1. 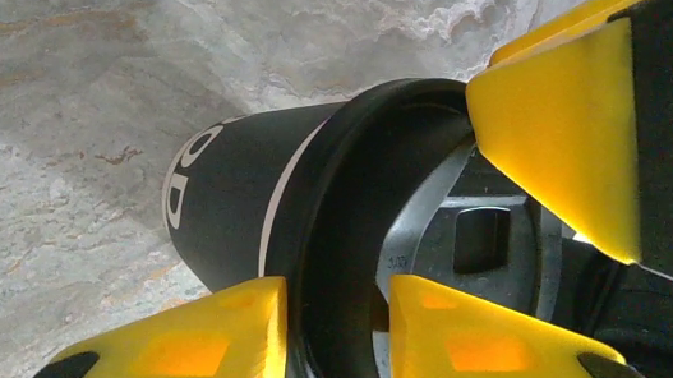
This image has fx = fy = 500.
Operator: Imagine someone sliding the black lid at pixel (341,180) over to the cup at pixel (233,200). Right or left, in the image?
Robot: Left
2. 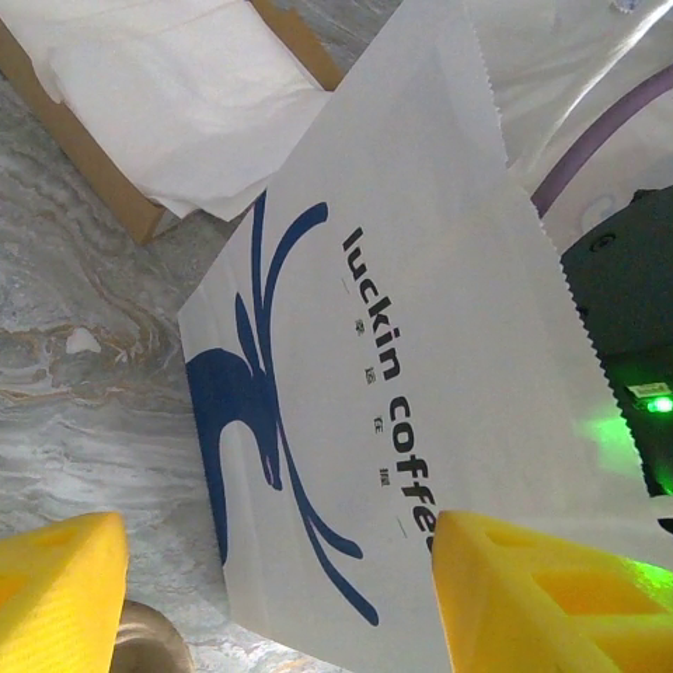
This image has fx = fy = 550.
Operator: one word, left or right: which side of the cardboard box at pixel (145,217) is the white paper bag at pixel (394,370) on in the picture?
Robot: Right
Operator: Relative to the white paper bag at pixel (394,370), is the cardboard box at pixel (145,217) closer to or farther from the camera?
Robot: Farther
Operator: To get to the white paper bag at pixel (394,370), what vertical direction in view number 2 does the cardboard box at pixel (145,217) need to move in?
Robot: Down
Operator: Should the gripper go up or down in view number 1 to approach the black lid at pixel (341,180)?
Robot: Up
